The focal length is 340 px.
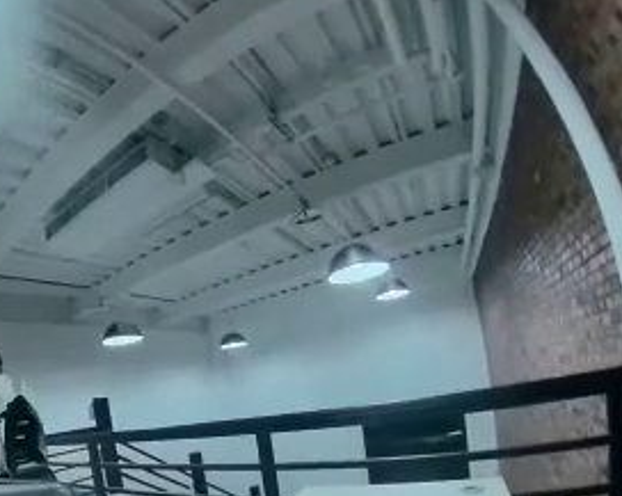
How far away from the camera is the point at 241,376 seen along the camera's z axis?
663.2 centimetres

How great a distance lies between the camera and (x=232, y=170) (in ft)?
10.257

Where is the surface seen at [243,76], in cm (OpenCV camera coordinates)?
(-38.0, -110.9, 226.3)

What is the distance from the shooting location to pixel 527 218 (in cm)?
242.9

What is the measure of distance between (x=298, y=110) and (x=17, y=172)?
6.730 ft

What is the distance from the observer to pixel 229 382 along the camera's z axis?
21.561 ft

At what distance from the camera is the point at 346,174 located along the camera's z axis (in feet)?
11.030

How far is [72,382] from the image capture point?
155.67 inches

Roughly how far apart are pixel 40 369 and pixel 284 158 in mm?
4120

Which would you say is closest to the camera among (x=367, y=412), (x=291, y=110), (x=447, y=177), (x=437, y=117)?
(x=367, y=412)

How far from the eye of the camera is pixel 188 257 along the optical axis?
3788 millimetres

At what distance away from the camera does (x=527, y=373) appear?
304.1 cm

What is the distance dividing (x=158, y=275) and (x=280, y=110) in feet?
8.309

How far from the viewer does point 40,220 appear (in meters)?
2.714

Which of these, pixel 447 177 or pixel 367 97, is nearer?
pixel 367 97

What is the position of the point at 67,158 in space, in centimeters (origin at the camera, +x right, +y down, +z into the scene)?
(-147.3, -67.6, 196.5)

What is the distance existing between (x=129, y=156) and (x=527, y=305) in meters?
3.235

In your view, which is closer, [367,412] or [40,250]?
[367,412]

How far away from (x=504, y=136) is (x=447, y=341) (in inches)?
171.29

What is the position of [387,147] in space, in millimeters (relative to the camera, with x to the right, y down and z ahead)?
(677, -896, 3288)

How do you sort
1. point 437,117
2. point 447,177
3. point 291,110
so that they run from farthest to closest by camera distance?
point 447,177, point 437,117, point 291,110

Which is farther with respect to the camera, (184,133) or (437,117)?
(437,117)

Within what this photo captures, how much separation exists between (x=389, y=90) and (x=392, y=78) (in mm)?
112
